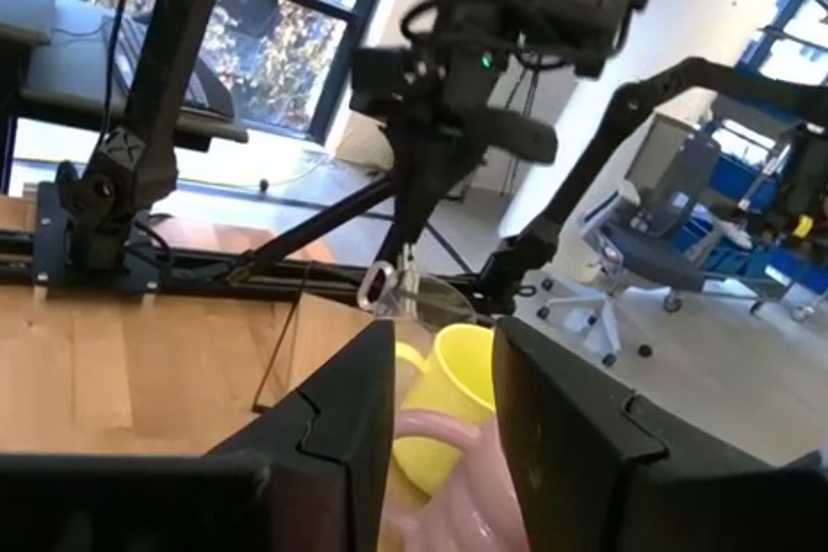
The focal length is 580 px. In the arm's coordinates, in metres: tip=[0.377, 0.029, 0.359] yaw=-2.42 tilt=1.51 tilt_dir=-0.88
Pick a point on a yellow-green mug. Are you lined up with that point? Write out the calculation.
Yellow-green mug: at (451, 390)
Going straight down, the gripper lands: below the image
Error right in the image: about 0.084 m
Error up in the image: about 0.174 m
Image right, in the arm's axes = (cos(yaw), sin(yaw)) = (cos(-2.42), sin(-2.42)) = (-0.751, -0.661)
Image up, in the arm's axes = (-sin(yaw), cos(yaw)) = (0.661, -0.751)
Move = error right * image right + error up * image up = 0.084 * (-0.751, -0.661) + 0.174 * (0.661, -0.751) = (0.052, -0.186) m
Target = tip + move = (0.377, 0.029) + (0.052, -0.186) = (0.429, -0.157) m
Length of the move = sqrt(0.052^2 + (-0.186)^2) = 0.193 m
Lined up (within 0.02 m)? 0.193 >= 0.02, so no
